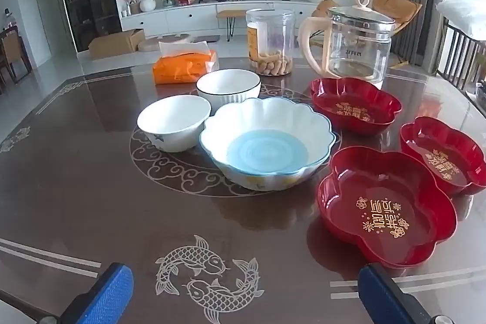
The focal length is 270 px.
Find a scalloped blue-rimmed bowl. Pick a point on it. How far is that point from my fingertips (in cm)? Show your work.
Where the fingertips would meet: at (243, 257), depth ≈ 13.1 cm
Scalloped blue-rimmed bowl: at (267, 145), depth ≈ 38.3 cm
Ahead = object depth - fingertip depth = 38.3 - 13.1 = 25.2 cm
Right of the fingertips ≈ 3.4 cm
Down from the fingertips ≈ -9.7 cm
Straight-line distance = sqrt(ahead^2 + right^2 + down^2) = sqrt(25.2^2 + 3.4^2 + (-9.7)^2) = 27.2 cm
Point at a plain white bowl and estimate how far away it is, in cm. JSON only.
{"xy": [173, 123], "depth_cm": 41.0}
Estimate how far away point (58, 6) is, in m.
2.612
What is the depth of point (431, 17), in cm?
161.7
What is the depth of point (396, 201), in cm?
30.3
